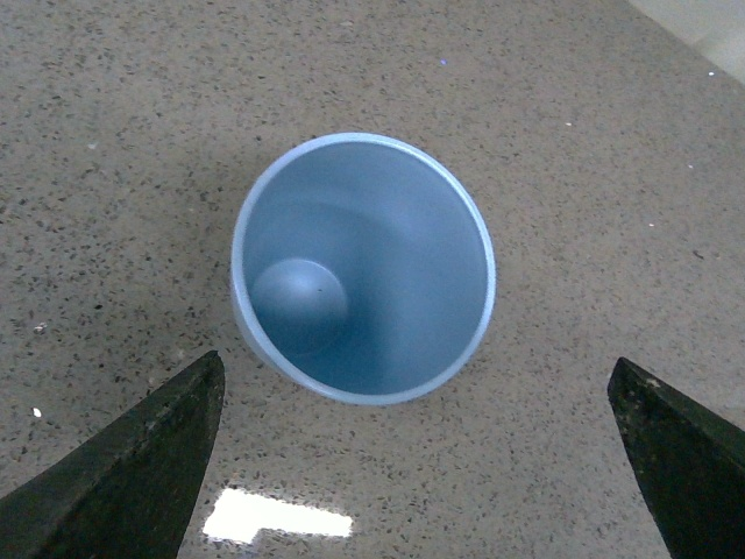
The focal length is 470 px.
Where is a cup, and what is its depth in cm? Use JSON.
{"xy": [367, 269], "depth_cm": 20.7}
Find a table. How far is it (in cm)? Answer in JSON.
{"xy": [276, 515], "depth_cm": 20.1}
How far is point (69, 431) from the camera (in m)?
0.179
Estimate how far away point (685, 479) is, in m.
0.081
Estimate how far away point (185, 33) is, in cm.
23.0
